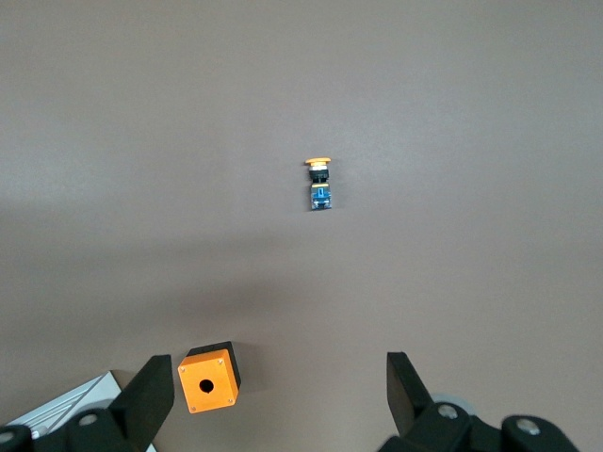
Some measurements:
From where this photo was taken, how far away is the orange-capped button located at (318, 182) in m? Format: JSON
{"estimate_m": 0.549}
What's the distance between the orange-capped button located at (318, 182) and pixel (65, 181) in m? Format: JSON
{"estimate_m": 0.405}
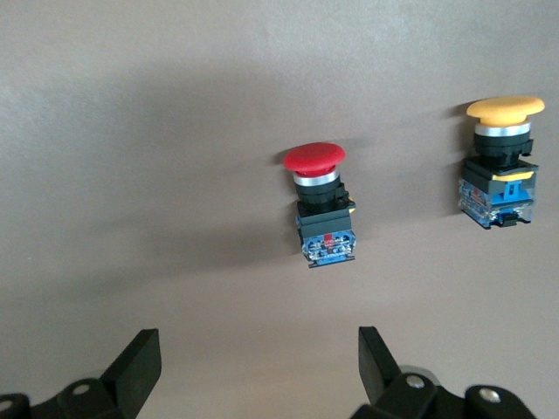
From where this photo was taken, how far away is the orange-capped button located at (499, 161) in m? Format: JSON
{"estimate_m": 0.205}
What's the distance between pixel (147, 68) and the orange-capped button located at (499, 161) in m? Format: JSON
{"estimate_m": 0.223}
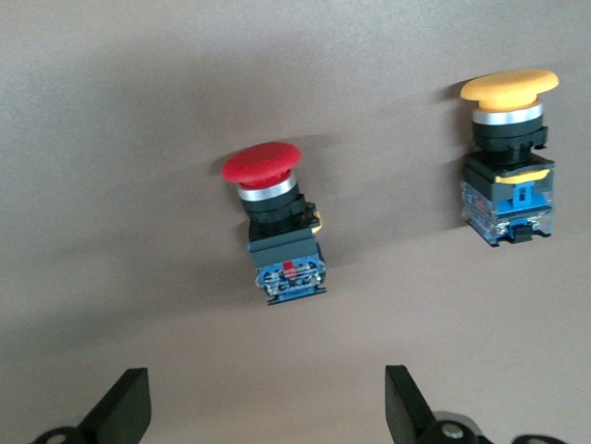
From where this photo was taken, how far away is pixel (78, 345) in m? Format: JSON
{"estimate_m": 0.254}
What's the distance between the orange-capped button located at (507, 153) and pixel (402, 45) in m? Format: JSON
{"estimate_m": 0.070}
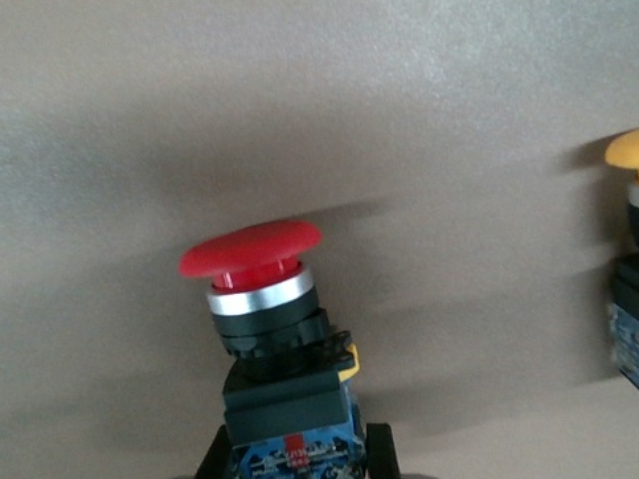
From where this photo was taken, how far away is pixel (502, 326) in m? Format: JSON
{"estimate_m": 0.161}
What's the distance between pixel (502, 326) and pixel (148, 111) in m? Format: JSON
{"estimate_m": 0.125}
